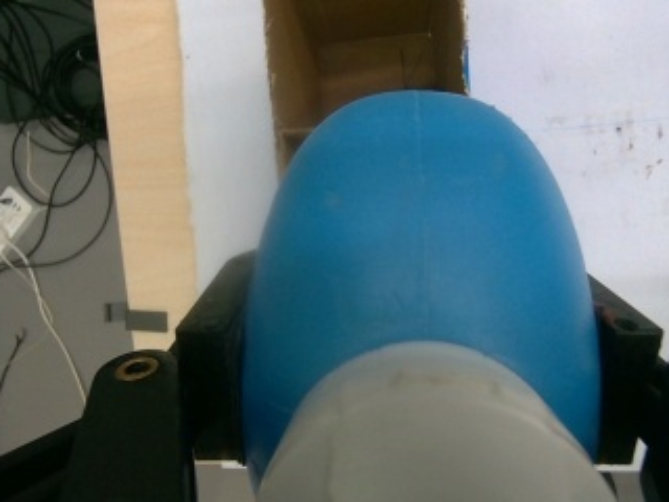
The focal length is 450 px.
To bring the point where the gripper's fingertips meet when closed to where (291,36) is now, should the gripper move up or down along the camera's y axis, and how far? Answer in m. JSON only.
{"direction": "up", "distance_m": 0.137}

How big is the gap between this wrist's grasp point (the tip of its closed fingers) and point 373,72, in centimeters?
30.1

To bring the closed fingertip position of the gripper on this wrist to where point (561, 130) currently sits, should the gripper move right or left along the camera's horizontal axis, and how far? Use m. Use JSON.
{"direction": "right", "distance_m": 0.170}

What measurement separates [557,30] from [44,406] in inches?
63.38

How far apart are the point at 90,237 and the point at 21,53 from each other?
502 millimetres

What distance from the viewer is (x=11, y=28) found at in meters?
1.187

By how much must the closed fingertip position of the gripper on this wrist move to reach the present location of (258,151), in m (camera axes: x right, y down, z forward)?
(-0.083, -0.097, 0.300)

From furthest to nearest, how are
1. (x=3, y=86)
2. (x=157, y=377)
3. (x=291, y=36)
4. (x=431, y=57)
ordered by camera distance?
1. (x=3, y=86)
2. (x=431, y=57)
3. (x=291, y=36)
4. (x=157, y=377)

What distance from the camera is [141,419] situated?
5.8 cm

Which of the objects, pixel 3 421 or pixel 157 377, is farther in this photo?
pixel 3 421

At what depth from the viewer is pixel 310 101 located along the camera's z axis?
0.320 m

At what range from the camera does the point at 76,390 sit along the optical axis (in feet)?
4.462

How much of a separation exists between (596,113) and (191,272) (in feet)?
1.303

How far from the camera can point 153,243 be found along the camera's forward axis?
468 mm

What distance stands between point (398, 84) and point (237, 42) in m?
0.148

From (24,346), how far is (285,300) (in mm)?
1595

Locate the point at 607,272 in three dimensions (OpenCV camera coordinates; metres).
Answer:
(0.227, 0.018, 0.368)

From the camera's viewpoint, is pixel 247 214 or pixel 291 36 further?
pixel 247 214

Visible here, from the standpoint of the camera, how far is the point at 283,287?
0.074 meters

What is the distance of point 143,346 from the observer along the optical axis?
48.9cm

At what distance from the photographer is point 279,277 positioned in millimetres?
75

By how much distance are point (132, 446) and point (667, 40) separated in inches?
17.48

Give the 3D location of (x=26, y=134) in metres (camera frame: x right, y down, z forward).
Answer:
(-0.829, -0.313, 1.238)

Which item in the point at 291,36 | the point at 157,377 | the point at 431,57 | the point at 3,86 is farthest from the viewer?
the point at 3,86

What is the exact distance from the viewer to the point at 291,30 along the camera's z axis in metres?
0.276

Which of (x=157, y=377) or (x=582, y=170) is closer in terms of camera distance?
(x=157, y=377)

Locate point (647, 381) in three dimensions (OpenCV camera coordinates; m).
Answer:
(0.051, 0.021, 0.072)
